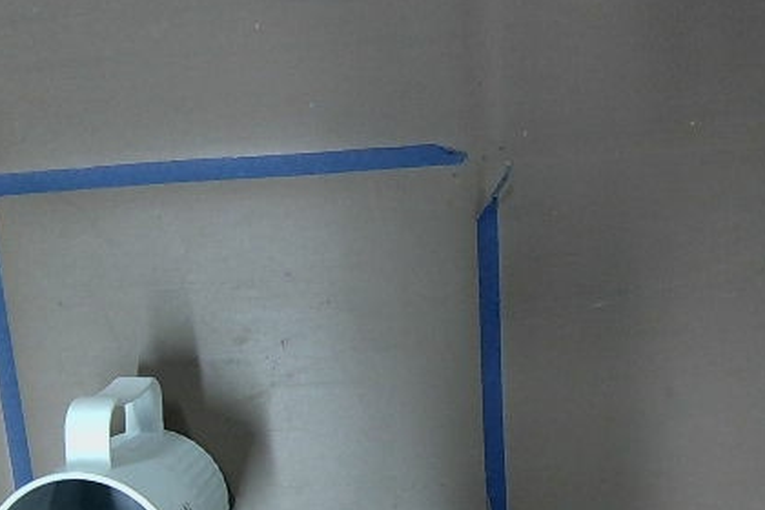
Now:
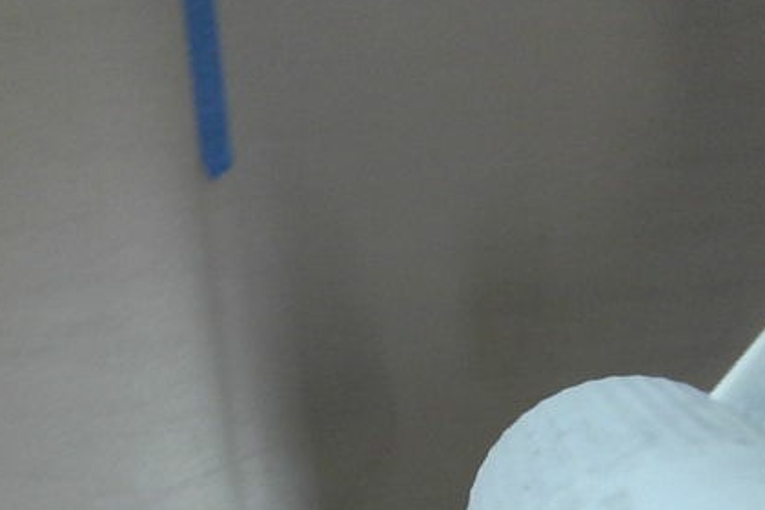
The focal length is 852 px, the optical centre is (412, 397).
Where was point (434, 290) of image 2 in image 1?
out of view
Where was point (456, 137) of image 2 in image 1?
out of view
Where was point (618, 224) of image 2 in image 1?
out of view
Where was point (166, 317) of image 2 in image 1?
out of view
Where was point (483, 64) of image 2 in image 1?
out of view
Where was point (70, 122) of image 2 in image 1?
out of view
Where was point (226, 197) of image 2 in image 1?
out of view
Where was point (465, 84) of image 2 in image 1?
out of view
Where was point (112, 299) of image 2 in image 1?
out of view
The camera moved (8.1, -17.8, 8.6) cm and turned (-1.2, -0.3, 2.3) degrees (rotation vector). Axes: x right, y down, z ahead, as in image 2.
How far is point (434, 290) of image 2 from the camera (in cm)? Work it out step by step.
In image 1: out of view, so can't triangulate
Estimated depth ~ 28.1 cm
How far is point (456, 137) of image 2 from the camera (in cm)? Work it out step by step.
In image 1: out of view, so can't triangulate
Estimated depth ~ 26.8 cm
